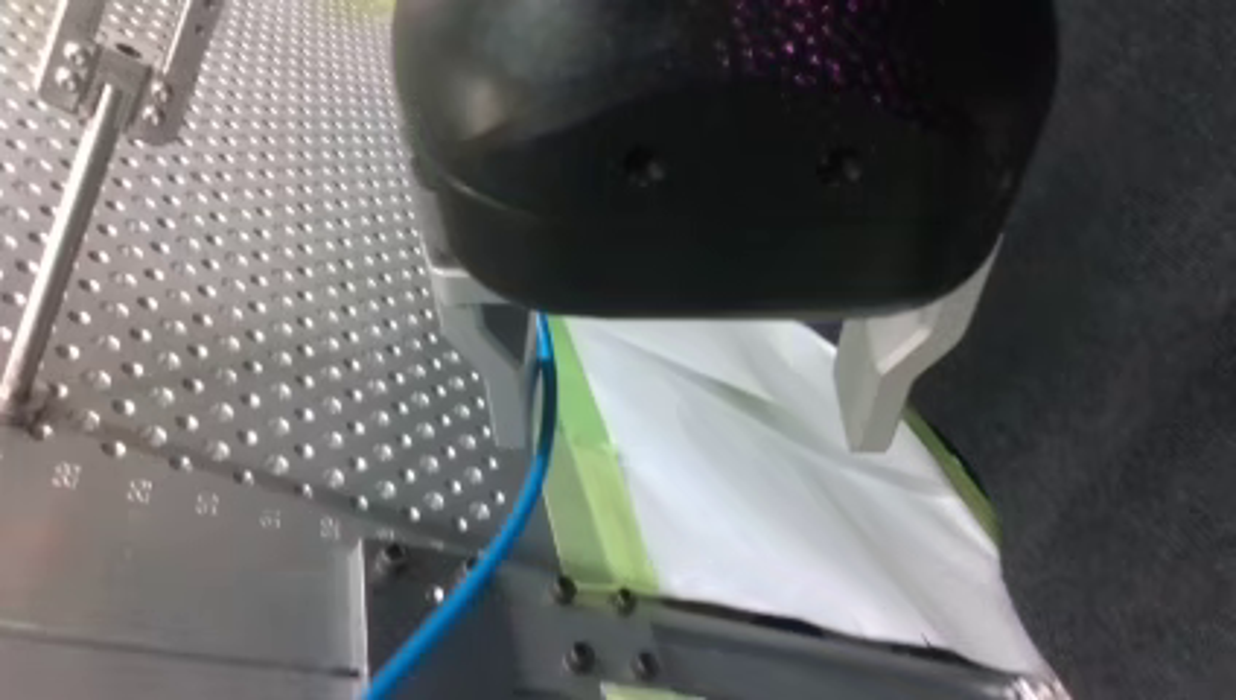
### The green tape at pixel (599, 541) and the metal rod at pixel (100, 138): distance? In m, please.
0.238 m

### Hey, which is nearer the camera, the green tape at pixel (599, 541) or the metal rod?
the metal rod

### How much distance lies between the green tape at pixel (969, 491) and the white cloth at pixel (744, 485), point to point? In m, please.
0.305 m

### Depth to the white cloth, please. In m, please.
0.506 m

